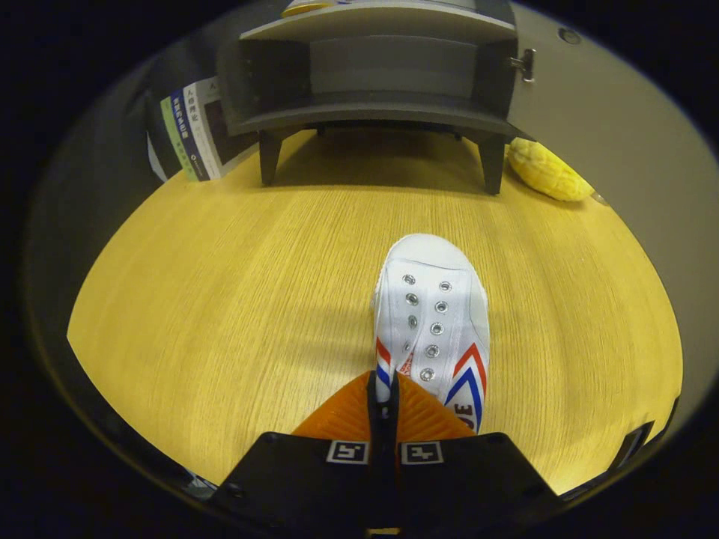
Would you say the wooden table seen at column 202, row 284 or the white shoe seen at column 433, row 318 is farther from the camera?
wooden table

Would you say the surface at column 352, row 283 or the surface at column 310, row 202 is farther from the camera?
surface at column 310, row 202

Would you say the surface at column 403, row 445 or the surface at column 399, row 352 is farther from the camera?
surface at column 399, row 352

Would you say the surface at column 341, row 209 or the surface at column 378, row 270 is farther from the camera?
surface at column 341, row 209

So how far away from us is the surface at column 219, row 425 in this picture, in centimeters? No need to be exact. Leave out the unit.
13

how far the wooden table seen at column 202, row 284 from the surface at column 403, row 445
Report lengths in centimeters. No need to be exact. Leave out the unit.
24

